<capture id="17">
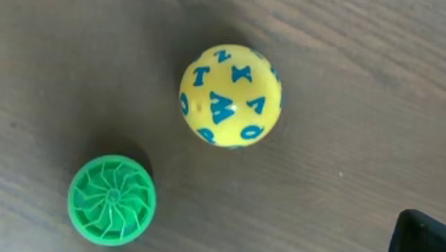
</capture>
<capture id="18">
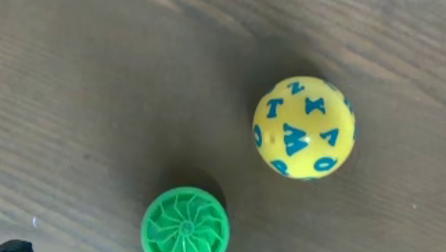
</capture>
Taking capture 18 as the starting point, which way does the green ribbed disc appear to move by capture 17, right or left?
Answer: left
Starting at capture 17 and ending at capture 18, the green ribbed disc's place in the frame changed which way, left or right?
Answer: right
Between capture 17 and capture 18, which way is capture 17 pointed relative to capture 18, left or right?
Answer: right
